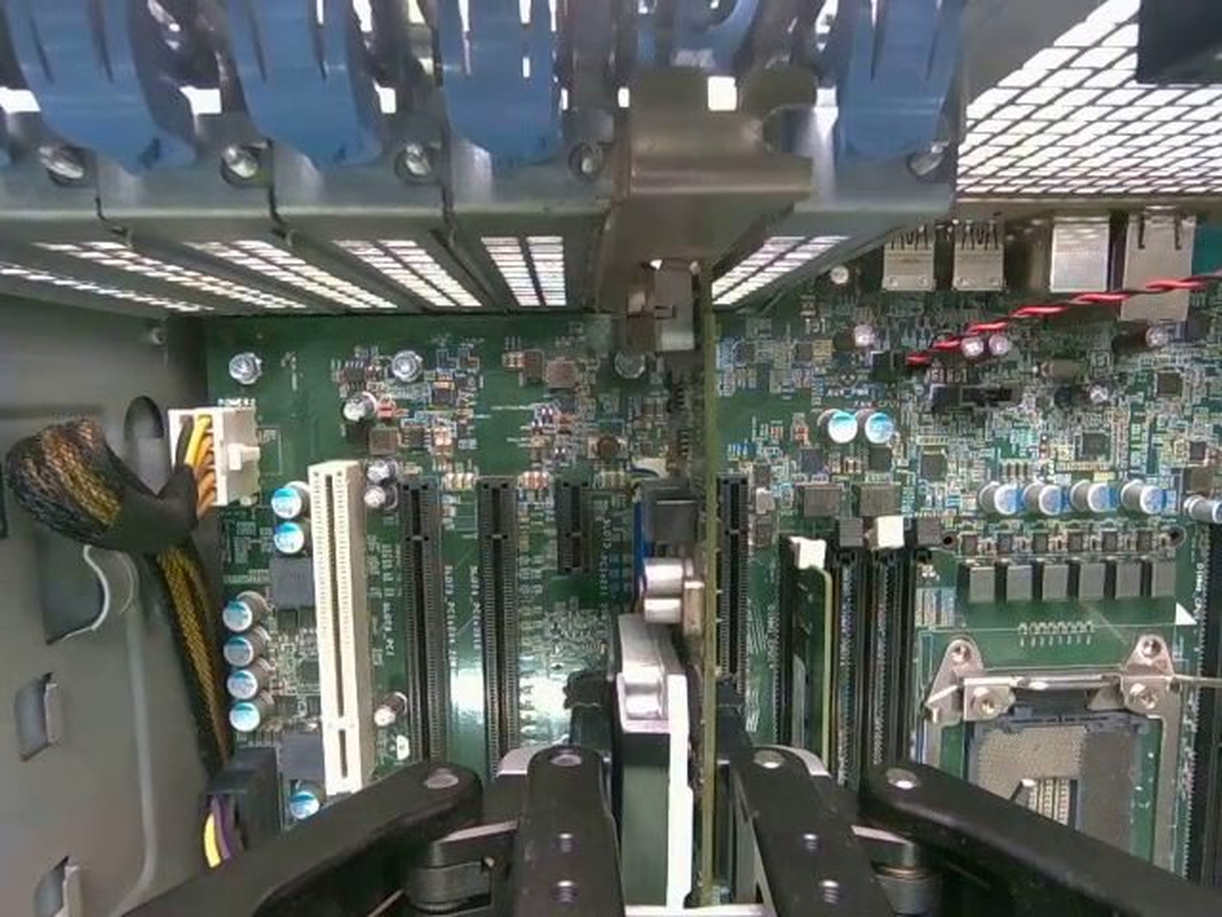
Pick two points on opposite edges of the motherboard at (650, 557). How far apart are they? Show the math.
True size ≈ 27.4 cm
Opposite edges: (222, 538), (1206, 583)
Apparent size = √((1206 − 222)² + (583 − 538)²) = 985 px
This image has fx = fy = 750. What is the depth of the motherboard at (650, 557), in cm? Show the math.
Distance = focal length × true size ÷ apparent size = 750 × 27.4 ÷ 985 = 20.9 cm
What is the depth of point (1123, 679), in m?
0.210
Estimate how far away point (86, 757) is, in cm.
15.7
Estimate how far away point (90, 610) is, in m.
0.156
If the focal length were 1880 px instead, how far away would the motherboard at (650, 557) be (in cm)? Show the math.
Distance = focal length × true size ÷ apparent size = 1880 × 27.4 ÷ 985 = 52.3 cm
